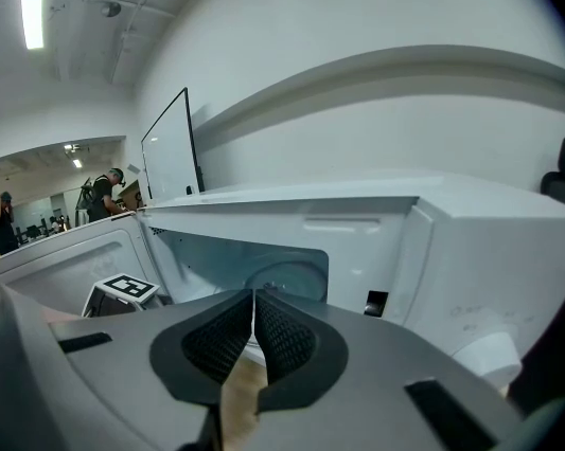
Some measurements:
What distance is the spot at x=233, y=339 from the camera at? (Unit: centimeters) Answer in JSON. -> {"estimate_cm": 8.3}
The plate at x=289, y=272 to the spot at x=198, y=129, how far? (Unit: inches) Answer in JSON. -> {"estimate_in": 49.9}
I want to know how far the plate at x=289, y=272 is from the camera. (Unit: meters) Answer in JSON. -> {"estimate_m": 0.375}
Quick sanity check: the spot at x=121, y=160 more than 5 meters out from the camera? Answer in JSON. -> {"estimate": false}
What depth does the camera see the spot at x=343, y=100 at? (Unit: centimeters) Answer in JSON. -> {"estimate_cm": 64.4}
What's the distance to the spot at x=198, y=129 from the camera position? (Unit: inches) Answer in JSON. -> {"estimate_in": 40.2}
